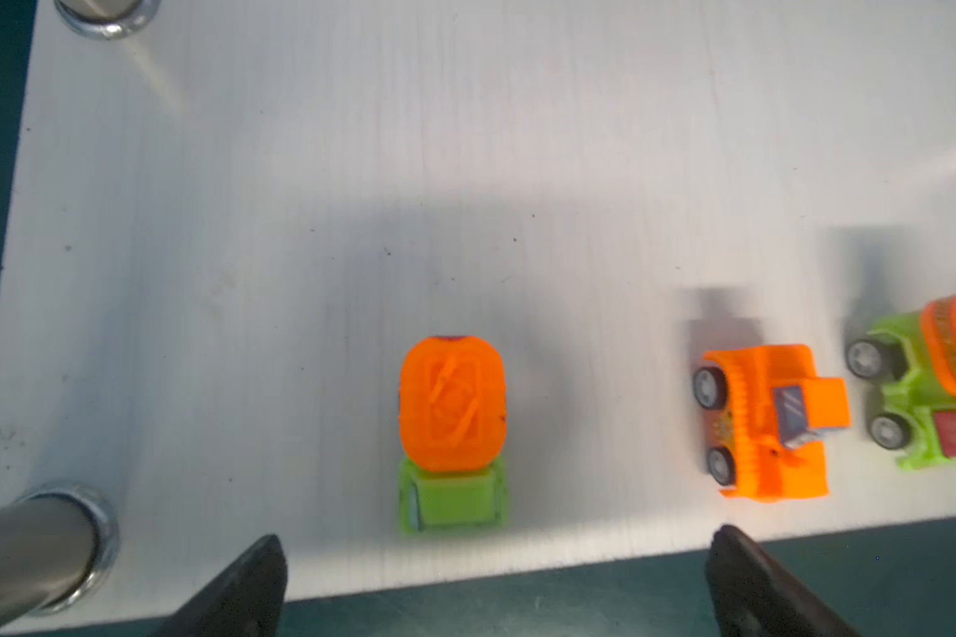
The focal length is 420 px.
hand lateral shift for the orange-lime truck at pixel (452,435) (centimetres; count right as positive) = -0.8
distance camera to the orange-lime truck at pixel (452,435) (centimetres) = 9.8
